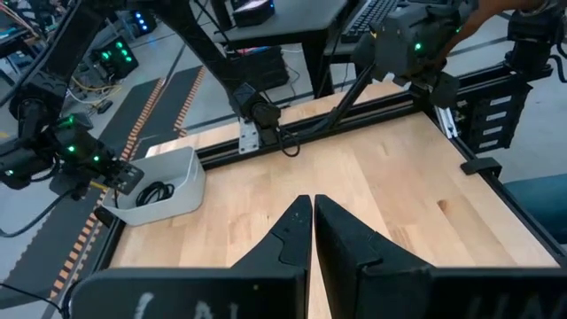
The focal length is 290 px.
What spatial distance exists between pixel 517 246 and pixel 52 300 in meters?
2.092

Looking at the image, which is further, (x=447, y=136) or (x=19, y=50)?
(x=19, y=50)

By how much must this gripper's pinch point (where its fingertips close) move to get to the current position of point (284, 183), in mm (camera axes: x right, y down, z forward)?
(-12, 26, 496)

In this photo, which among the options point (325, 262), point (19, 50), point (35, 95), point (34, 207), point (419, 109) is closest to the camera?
point (325, 262)

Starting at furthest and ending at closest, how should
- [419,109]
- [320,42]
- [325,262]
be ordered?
[320,42] > [419,109] > [325,262]

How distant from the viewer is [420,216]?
468 mm

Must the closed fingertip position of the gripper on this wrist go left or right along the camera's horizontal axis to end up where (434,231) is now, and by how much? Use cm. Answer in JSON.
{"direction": "right", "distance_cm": 22.1}

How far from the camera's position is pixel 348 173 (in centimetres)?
58.0

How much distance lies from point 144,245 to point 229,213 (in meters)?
0.185

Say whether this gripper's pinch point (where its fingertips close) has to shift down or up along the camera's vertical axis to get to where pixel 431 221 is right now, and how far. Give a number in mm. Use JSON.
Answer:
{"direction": "down", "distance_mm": 76}

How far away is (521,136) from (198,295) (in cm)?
204.8

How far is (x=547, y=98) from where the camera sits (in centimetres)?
174.3

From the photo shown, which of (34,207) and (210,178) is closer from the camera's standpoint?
(210,178)

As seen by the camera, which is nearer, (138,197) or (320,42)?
(138,197)

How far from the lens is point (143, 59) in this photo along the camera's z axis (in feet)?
14.933

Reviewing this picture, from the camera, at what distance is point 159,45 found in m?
4.889

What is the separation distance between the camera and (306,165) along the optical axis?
24.80 inches

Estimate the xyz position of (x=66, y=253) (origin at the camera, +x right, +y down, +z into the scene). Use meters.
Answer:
(-1.400, 0.583, 1.810)

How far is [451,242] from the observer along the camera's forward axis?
0.423 m

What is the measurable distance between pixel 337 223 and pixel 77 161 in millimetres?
527

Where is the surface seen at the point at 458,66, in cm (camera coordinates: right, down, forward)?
(142.3, -79.3, 234.3)

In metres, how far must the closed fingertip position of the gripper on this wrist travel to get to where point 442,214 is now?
0.431

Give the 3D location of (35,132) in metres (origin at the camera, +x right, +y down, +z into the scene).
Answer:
(-0.360, -0.043, 0.410)

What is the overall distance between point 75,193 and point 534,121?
7.061ft

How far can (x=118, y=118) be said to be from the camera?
10.428ft

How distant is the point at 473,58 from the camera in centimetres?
236.9

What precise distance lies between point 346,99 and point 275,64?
210.5 cm
